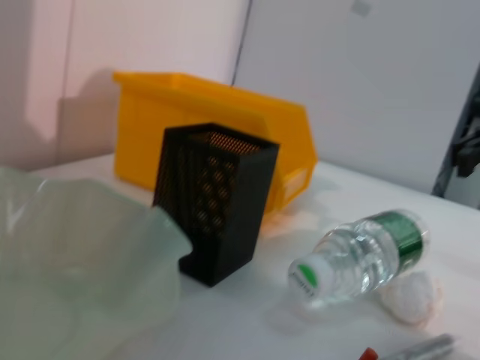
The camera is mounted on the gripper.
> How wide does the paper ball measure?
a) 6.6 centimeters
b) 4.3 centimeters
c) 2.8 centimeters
b) 4.3 centimeters
